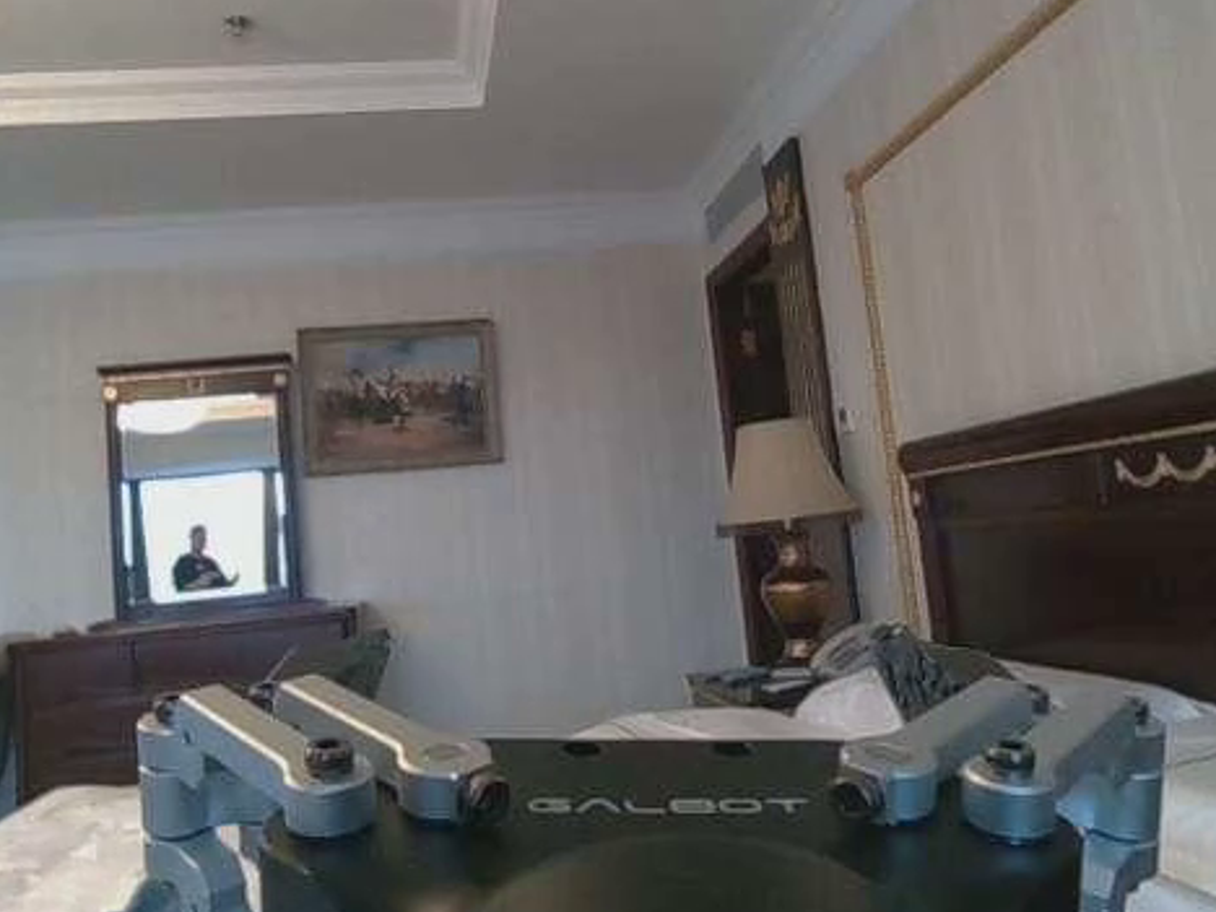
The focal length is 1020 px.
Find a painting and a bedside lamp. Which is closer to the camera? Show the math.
Painting: at (396, 396), depth ≈ 415.8 cm
Bedside lamp: at (783, 487), depth ≈ 288.2 cm
Compare the depths: 288.2 < 415.8
Answer: bedside lamp
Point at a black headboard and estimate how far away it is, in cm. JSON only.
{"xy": [1209, 533], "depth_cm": 161.9}
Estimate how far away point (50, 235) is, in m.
4.029
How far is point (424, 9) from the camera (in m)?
2.990
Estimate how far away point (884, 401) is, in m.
2.813
